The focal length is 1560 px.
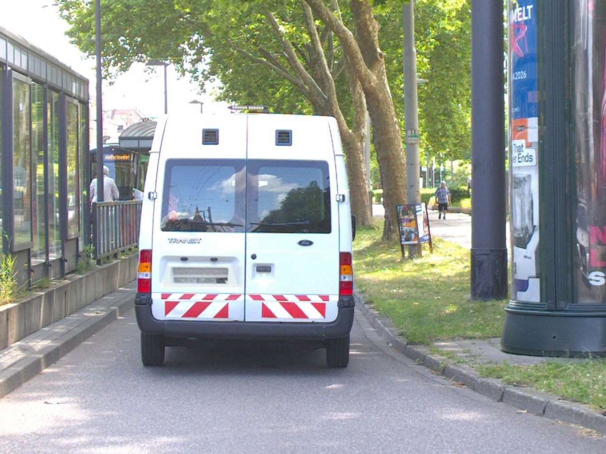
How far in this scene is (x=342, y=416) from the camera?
11181 mm

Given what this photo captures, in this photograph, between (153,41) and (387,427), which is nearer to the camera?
(387,427)

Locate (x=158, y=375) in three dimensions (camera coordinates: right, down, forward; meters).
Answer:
(-1.28, 1.31, 13.80)

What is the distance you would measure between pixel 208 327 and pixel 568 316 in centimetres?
339

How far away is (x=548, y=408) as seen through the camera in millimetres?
11113

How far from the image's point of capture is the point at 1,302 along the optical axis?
1432 centimetres

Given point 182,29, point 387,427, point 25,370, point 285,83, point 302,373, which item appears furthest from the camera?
point 285,83

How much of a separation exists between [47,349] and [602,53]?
231 inches

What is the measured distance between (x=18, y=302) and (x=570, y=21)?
232 inches

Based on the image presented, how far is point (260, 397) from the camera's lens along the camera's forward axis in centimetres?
1272

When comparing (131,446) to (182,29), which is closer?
(131,446)

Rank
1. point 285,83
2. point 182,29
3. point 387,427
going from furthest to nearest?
point 285,83, point 182,29, point 387,427

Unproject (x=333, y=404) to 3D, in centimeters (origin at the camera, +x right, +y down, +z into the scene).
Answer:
(23, 136, 1207)

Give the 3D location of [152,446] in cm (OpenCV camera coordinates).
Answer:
(-93, 136, 971)

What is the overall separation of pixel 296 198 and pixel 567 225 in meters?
2.95

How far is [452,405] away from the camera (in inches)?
470

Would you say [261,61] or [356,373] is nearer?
[356,373]

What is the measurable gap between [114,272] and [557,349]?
31.6 feet

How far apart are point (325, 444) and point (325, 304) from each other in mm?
3448

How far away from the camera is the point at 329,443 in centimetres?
988

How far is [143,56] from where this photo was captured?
194 ft

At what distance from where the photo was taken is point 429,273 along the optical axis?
29420 mm

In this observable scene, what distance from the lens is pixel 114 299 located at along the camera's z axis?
72.9 ft
